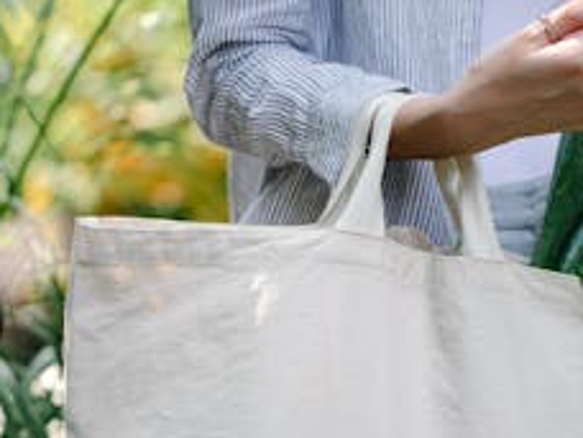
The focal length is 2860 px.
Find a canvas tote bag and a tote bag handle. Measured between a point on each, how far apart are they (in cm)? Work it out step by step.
Canvas tote bag: at (359, 418), depth ≈ 200.1 cm
Tote bag handle: at (366, 185), depth ≈ 203.2 cm
Offset across the image ≈ 16.4 cm
Depth offset = 203.2 - 200.1 = 3.1 cm
Straight-line distance = √(offset across the image² + depth offset²) = √(16.4² + 3.1²) = 16.7 cm
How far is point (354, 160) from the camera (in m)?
2.044
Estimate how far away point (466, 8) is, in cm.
221.2
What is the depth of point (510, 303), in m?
2.068
